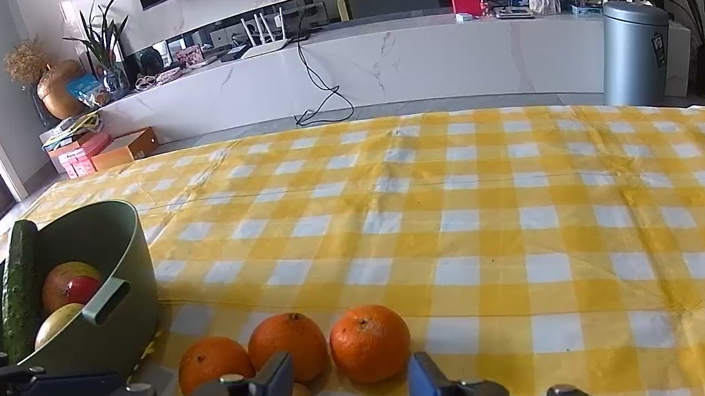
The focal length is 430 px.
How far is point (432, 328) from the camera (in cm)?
25.2
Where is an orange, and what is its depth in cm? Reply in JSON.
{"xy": [369, 342], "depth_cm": 21.3}
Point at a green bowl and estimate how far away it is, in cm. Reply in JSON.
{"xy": [107, 337], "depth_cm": 22.8}
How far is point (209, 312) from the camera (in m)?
0.31
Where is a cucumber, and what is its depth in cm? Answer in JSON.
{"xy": [19, 281], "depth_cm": 27.2}
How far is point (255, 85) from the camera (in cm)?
168.4
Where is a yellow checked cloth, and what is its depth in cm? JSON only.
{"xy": [631, 255], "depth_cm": 25.2}
